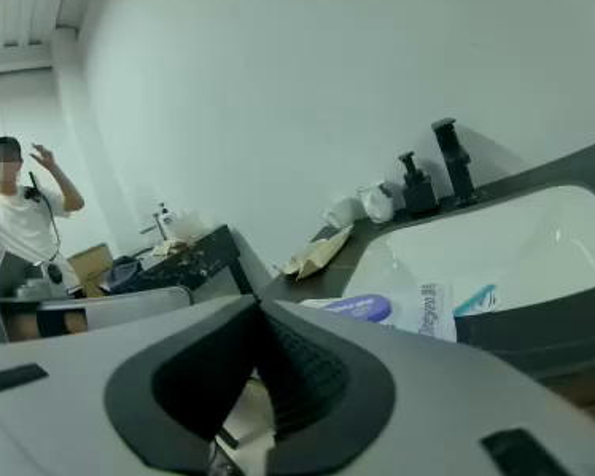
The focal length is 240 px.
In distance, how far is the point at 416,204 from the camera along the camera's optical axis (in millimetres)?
538

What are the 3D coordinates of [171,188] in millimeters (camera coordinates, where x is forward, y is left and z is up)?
(1060, 621, 225)

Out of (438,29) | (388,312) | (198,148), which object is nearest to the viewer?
(388,312)

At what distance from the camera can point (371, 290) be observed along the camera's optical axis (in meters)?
0.439

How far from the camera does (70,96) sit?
107.6cm

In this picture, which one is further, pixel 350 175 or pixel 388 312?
pixel 350 175

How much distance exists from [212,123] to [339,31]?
1.764 feet

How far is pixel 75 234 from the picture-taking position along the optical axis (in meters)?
1.339

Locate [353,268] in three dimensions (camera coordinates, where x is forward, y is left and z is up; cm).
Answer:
(46.9, -10.8, -5.9)

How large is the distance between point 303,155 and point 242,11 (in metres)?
0.503

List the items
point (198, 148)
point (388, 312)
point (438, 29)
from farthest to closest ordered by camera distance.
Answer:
1. point (198, 148)
2. point (438, 29)
3. point (388, 312)

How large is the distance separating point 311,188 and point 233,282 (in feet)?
1.993

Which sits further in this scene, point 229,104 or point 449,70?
point 229,104

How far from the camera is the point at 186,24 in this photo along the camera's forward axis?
0.609m

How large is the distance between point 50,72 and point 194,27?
1.740 m

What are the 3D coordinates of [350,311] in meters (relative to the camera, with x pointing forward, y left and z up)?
(0.300, -0.065, -0.091)

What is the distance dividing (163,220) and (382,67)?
108.5 cm

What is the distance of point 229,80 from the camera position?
65.2 centimetres

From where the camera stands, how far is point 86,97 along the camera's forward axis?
1.159 meters

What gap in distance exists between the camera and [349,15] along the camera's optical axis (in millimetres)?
424

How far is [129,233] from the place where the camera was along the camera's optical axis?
142.5cm

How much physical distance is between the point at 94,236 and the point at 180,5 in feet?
5.424
